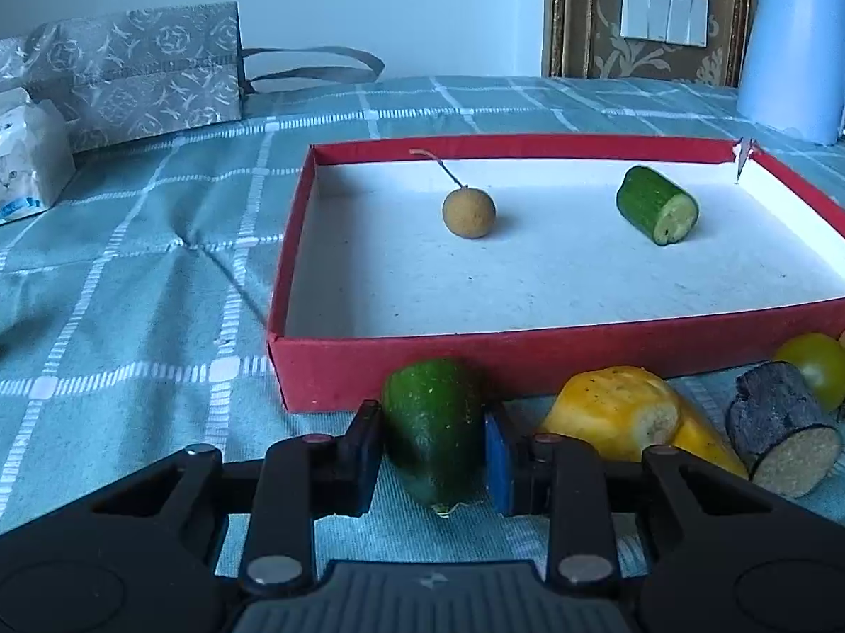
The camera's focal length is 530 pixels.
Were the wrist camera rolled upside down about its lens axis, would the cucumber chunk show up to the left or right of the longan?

left

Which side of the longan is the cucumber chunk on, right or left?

right

